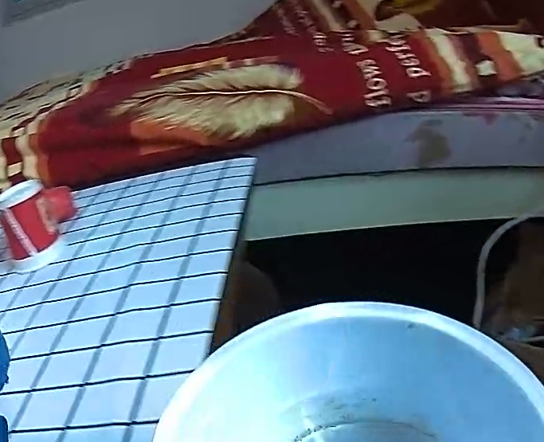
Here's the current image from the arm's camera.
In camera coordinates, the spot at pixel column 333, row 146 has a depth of 29 in.
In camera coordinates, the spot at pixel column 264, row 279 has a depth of 29 in.
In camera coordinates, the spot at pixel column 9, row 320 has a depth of 15 in.
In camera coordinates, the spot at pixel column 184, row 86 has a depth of 30 in.
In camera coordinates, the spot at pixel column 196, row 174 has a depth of 25 in.
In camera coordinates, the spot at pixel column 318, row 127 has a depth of 28 in.
